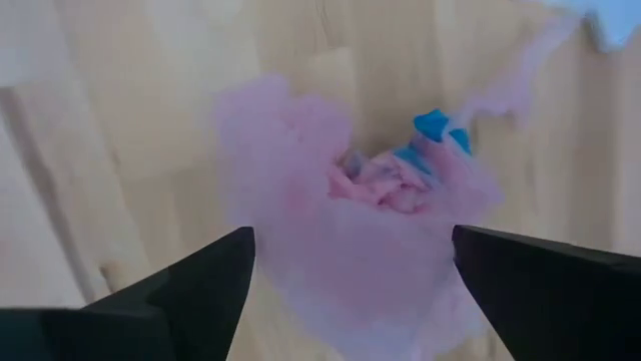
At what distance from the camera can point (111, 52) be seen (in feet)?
0.507

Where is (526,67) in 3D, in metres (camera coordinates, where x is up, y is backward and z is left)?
(0.057, -0.161, -0.102)

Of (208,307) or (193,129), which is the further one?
(193,129)

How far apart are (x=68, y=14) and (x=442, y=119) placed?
18.4cm

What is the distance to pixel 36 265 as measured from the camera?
7.06 inches

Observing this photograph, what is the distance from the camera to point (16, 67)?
155 millimetres

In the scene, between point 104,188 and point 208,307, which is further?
point 104,188

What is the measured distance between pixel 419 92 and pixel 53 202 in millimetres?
201

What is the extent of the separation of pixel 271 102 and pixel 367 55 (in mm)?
52

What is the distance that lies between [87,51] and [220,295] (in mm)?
145

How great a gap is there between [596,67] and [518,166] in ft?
0.198

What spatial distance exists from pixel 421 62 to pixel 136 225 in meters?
0.172

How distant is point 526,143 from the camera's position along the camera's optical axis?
17.0cm

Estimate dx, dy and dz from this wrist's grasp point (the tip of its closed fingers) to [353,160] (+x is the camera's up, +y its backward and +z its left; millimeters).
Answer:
(29, -55, -5)

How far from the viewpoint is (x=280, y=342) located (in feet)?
0.646

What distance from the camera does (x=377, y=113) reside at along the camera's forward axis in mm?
165

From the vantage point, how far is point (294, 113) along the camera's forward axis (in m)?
0.163

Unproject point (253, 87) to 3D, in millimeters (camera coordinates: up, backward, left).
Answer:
(47, -160, 34)

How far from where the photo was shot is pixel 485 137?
0.555 ft

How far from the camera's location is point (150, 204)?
0.173 meters

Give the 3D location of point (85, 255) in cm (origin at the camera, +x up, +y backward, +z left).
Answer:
(-4.1, -17.9, 13.2)

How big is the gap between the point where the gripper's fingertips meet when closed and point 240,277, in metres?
0.038

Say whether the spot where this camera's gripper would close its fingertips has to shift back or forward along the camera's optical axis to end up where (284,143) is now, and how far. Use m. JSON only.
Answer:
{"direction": "forward", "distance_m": 0.057}

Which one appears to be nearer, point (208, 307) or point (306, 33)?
point (208, 307)

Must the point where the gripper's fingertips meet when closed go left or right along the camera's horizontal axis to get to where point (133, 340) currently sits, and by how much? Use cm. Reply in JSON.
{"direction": "left", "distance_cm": 4.2}
